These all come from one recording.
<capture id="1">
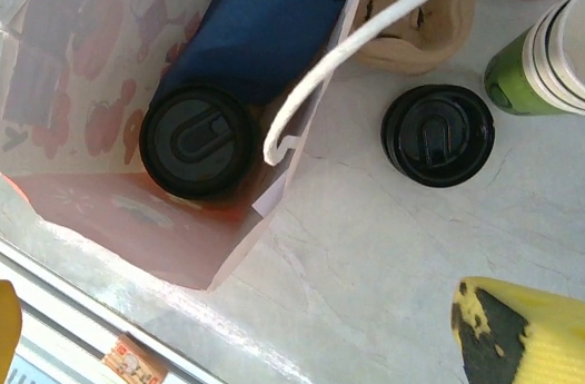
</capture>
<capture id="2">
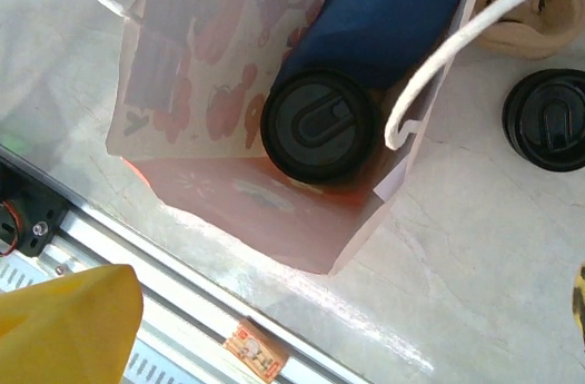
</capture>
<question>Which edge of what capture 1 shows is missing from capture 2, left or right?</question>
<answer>right</answer>
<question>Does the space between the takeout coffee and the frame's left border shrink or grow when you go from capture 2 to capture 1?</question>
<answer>shrink</answer>
